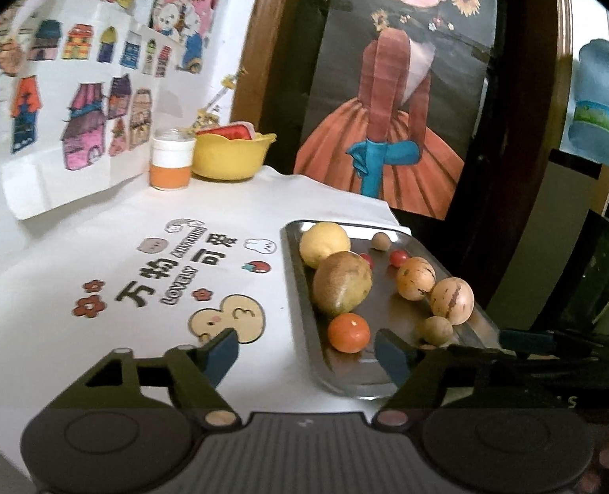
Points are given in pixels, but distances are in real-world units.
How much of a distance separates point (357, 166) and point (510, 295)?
65.9cm

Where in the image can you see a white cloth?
[107, 233]

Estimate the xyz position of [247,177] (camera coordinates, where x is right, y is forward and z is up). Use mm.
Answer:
(-122, 607, 150)

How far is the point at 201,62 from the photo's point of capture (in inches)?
21.62

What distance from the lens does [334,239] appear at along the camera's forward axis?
0.311 metres

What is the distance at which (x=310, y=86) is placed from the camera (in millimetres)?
841

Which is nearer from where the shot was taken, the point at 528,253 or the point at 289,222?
the point at 289,222

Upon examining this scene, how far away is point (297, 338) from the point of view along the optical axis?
0.738 feet

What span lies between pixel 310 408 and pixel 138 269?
210 mm

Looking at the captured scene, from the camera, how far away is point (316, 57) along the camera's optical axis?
2.614 feet

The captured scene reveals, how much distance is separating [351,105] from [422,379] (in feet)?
3.097

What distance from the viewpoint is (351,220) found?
1.669ft

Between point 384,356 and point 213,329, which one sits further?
point 213,329

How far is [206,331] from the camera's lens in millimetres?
210

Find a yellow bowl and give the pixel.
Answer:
(233, 157)

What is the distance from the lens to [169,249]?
1.009 feet

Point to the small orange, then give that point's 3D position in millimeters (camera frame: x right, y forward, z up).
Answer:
[348, 332], at (33, 213, -64)

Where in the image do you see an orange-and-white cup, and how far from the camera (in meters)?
(172, 159), 0.458 meters

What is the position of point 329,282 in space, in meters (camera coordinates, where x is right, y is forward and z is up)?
(0.021, 0.246, -0.030)

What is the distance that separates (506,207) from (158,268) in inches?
40.10

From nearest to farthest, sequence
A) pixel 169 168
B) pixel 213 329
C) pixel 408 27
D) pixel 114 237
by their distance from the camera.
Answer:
pixel 213 329, pixel 114 237, pixel 169 168, pixel 408 27
